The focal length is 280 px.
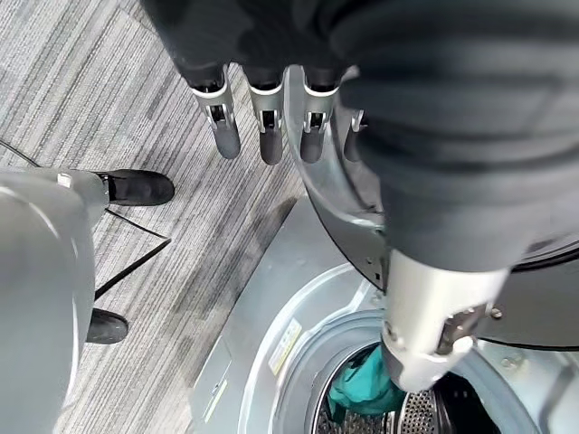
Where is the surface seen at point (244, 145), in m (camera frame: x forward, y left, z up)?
(0.575, 0.108, 0.177)

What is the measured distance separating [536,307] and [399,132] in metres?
0.217

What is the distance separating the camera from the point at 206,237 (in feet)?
1.920

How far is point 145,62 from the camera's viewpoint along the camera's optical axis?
0.479 m

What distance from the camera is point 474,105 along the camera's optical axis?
0.127 ft

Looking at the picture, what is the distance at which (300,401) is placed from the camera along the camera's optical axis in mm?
413

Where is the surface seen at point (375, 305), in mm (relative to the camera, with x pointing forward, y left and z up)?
(365, -103, -97)

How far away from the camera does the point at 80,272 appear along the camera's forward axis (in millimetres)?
154

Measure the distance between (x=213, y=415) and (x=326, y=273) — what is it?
0.340 metres

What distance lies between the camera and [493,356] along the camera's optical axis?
0.248 meters

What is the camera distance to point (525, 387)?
0.224 metres

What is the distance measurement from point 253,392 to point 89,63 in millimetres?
598

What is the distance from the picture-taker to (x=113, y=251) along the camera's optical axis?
52.4 centimetres

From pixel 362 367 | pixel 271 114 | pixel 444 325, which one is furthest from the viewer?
pixel 362 367

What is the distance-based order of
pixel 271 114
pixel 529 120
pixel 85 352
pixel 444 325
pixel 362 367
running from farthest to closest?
pixel 85 352
pixel 362 367
pixel 271 114
pixel 444 325
pixel 529 120

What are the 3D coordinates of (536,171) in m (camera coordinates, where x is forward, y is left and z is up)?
(0.040, -0.035, 0.009)

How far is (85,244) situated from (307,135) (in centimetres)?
15.0

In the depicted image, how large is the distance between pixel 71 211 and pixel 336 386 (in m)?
0.408

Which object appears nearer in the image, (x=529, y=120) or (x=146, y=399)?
(x=529, y=120)

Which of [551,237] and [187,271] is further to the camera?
[187,271]

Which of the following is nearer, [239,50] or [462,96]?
[462,96]

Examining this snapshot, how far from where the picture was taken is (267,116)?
0.468 ft

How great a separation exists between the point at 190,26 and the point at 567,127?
7.3 centimetres
